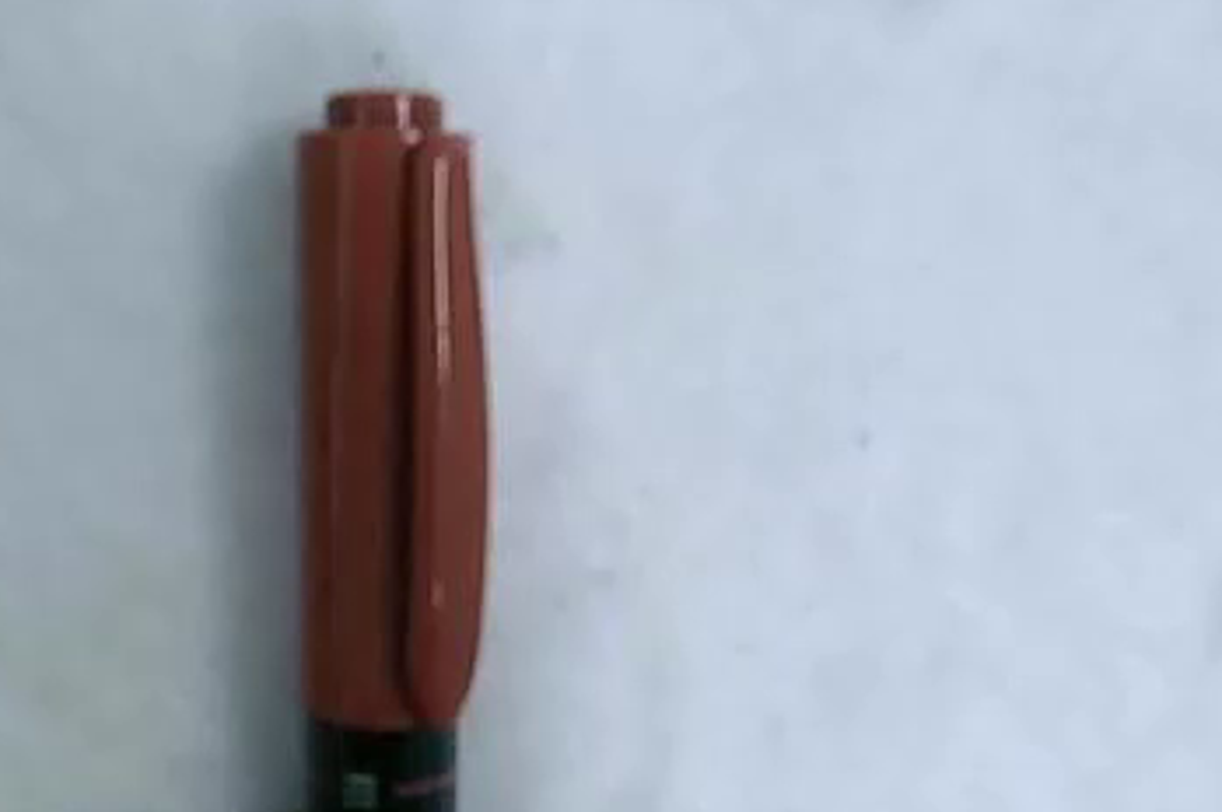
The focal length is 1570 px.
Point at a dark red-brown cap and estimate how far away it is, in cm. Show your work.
Pixel: (386, 222)
Edge pixels: (391, 92), (397, 729)
Size in pixels = √((397 - 391)² + (729 - 92)²) = 637 px
Real size ≈ 4.6 cm
Depth = focal length · real size / size in pixels = 1570 · 4.6 / 637 = 11.3 cm
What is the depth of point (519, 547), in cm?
12.5
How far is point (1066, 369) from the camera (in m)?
0.12
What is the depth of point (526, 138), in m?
0.12
